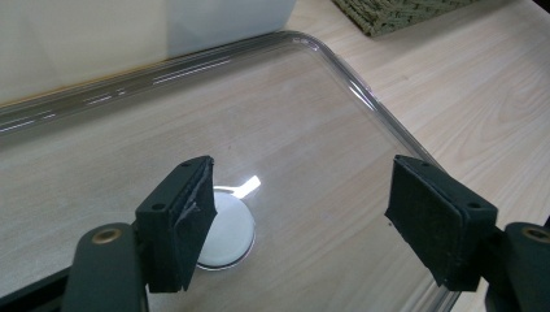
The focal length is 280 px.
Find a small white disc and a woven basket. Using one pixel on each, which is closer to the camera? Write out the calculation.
Small white disc: at (230, 238), depth ≈ 13.2 cm
Woven basket: at (380, 16), depth ≈ 23.9 cm
Compare the depths: 13.2 < 23.9
Closer to the camera: small white disc
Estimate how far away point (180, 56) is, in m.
0.179
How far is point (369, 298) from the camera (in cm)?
14.2
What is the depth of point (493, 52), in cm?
31.6
